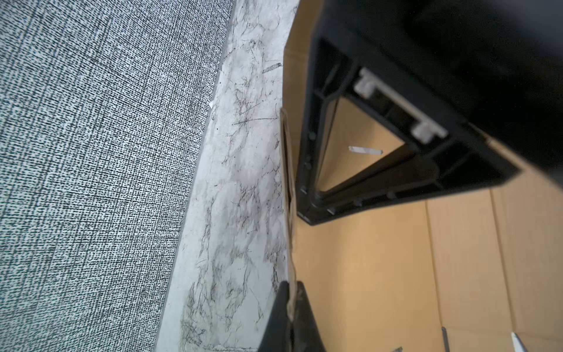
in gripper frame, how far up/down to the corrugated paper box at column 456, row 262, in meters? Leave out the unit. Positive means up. -0.053
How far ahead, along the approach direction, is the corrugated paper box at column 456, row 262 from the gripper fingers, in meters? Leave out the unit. 0.065
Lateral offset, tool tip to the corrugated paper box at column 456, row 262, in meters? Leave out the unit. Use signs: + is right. +0.152
